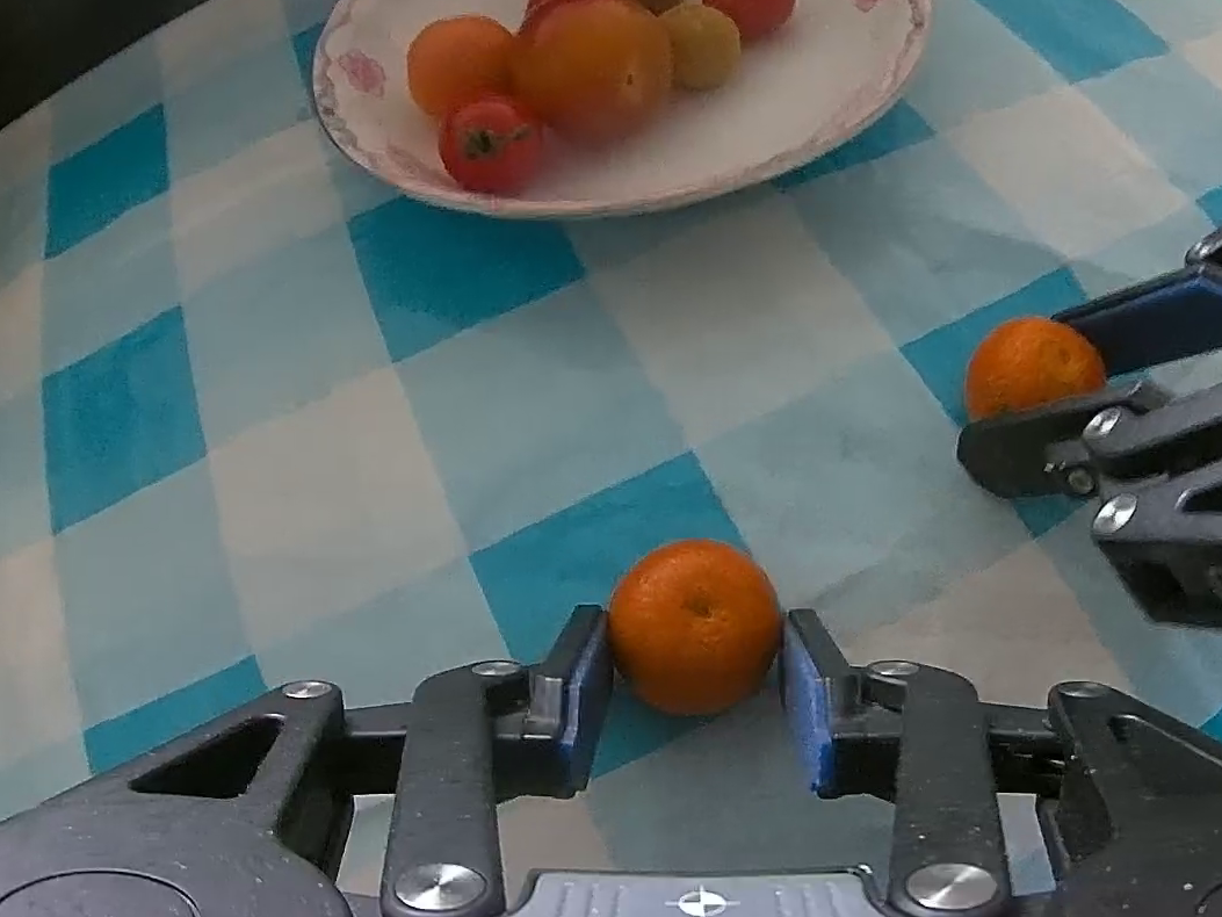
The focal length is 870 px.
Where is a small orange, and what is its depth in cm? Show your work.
Location: (693, 618)
Opposite edges: (646, 556), (744, 697)
Size in pixels = sqrt((744 - 646)^2 + (697 - 556)^2) = 172 px
True size: about 3.0 cm
Distance = focal length * true size / size in pixels = 870 * 3.0 / 172 = 15.2 cm
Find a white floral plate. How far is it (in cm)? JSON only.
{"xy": [854, 36], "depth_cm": 24.2}
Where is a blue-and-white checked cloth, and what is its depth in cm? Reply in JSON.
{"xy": [248, 418], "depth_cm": 20.6}
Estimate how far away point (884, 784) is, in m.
0.102
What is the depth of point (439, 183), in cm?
20.2
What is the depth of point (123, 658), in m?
0.174
